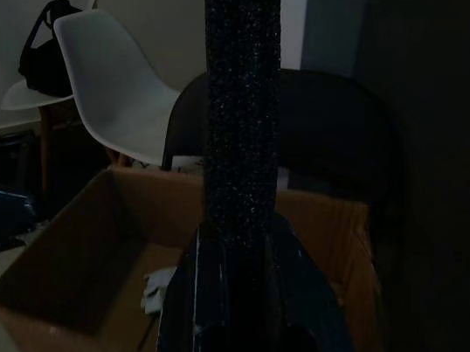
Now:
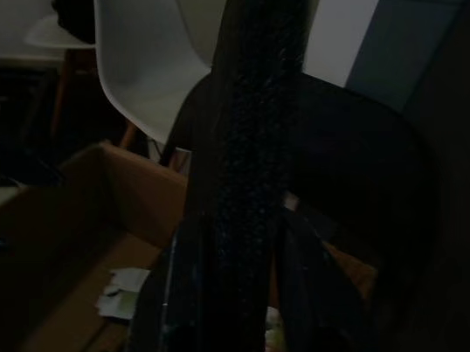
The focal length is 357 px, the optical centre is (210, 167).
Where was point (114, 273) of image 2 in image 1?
[148, 277]
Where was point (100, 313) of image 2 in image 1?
[146, 311]
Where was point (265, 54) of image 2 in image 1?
moved
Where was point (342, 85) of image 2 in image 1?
[298, 67]
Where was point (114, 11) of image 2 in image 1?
[82, 61]
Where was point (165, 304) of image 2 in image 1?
on the gripper
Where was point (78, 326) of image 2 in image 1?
[129, 327]
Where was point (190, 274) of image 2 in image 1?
on the gripper
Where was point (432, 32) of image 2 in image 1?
[356, 10]
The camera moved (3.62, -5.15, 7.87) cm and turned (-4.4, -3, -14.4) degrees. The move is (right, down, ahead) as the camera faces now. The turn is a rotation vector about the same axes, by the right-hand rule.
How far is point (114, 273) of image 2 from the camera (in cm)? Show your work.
Match in image 1: (148, 277)
Lens distortion: small
Corrected for the turn = (148, 277) rotated by (4.4, 3, 14.4) degrees = (147, 231)
Parallax in y = 231 − 273 = -42 px
Pixels from centre = 231 − 167 = 64 px
Depth = (focal length × move down − pixels from centre × move ahead) / parallax = (357 × (-5.15) − 64 × 7.87) / (-42) = (-1838.55 − 503.68) / (-42) = -2342.23 / (-42) = 55.8 cm
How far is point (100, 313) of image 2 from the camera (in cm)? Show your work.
Match in image 1: (146, 311)
Lens distortion: small
Corrected for the turn = (146, 311) rotated by (4.4, 3, 14.4) degrees = (137, 262)
Parallax in y = 262 − 313 = -51 px
Pixels from centre = 262 − 167 = 95 px
Depth = (focal length × move down − pixels from centre × move ahead) / parallax = (357 × (-5.15) − 95 × 7.87) / (-51) = (-1838.55 − 747.65) / (-51) = -2586.2 / (-51) = 50.7 cm
